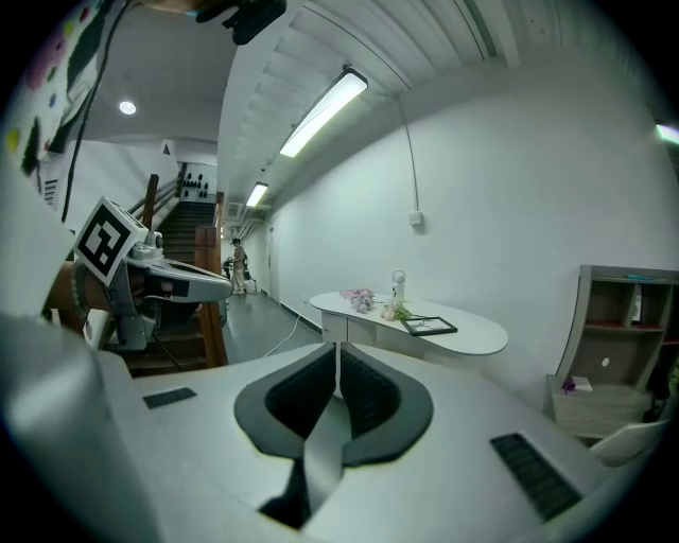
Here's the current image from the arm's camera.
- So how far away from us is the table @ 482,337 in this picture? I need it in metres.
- Roughly 0.46 m.
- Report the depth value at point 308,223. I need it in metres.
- Roughly 2.42 m.
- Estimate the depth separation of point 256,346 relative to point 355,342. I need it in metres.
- Roughly 0.85 m.
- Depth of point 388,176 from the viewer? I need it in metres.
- Roughly 1.24 m.
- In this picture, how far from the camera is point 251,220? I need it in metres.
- Roughly 4.60 m.
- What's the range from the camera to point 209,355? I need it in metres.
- Roughly 1.00 m.
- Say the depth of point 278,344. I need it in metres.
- Roughly 1.93 m.
